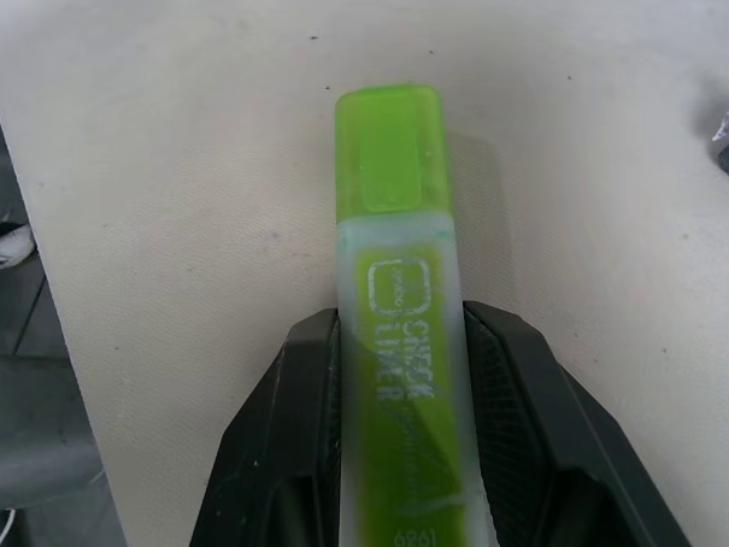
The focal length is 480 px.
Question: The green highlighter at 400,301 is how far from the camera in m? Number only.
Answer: 0.085

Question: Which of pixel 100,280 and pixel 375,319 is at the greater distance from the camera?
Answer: pixel 100,280

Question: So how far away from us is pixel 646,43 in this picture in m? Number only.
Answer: 0.123

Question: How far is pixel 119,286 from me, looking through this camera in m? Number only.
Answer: 0.114

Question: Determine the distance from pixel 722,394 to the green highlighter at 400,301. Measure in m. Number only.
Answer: 0.069

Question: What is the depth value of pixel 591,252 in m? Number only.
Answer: 0.106

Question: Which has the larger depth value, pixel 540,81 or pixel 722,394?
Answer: pixel 540,81

